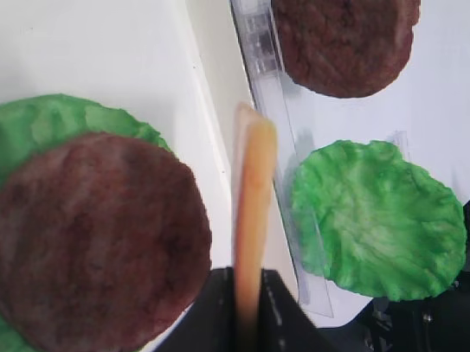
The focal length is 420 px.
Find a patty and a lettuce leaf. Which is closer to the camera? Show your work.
Patty: pixel (97, 251), depth ≈ 16.2 cm
Lettuce leaf: pixel (385, 222), depth ≈ 27.4 cm
Compare the depths: 16.2 < 27.4
Closer: patty
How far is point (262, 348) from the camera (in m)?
0.09
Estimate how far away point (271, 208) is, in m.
0.26
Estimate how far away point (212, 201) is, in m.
0.25
